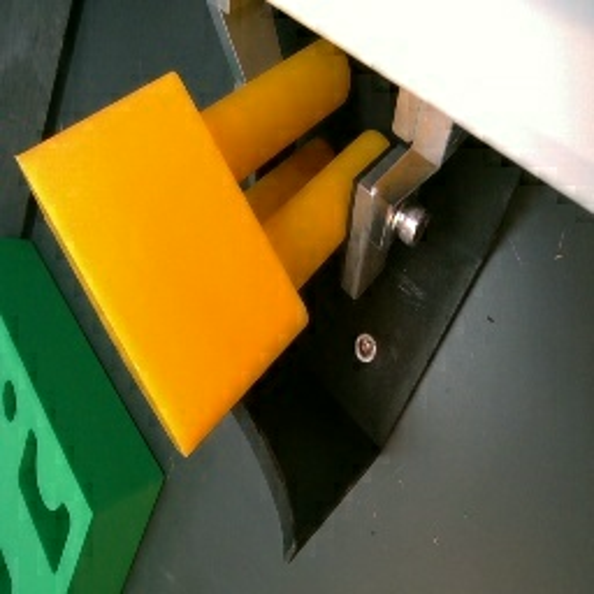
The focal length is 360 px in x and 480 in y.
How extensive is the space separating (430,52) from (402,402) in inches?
4.16

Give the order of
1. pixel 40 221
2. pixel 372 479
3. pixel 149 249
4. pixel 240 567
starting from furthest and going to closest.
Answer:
pixel 40 221 → pixel 240 567 → pixel 372 479 → pixel 149 249

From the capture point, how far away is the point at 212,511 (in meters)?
0.216

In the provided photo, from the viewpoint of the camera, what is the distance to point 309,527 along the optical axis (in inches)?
4.08

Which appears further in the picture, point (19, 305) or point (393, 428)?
point (19, 305)

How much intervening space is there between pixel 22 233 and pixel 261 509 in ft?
0.973

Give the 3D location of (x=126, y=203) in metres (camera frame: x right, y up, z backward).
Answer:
(-0.041, 0.018, -0.090)

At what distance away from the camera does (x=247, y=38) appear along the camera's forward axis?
13.1 cm

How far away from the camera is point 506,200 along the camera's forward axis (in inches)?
5.04

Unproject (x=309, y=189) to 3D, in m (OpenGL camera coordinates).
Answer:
(0.007, 0.028, -0.121)

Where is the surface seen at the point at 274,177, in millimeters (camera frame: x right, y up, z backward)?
(-6, 36, -144)

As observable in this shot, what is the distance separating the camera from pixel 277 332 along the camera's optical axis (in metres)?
0.098

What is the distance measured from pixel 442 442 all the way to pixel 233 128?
0.393ft

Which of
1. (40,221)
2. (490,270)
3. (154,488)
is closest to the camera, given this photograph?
(490,270)

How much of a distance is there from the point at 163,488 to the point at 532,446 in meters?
0.210

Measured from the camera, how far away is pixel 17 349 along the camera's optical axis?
24.4 cm

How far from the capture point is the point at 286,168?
0.146m

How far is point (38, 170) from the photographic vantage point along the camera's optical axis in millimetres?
85

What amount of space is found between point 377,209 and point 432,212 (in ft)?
0.139

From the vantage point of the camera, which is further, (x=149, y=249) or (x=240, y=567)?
(x=240, y=567)

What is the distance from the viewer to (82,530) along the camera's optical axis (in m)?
0.201

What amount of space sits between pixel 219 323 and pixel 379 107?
0.095 meters

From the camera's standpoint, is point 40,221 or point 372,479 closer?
point 372,479
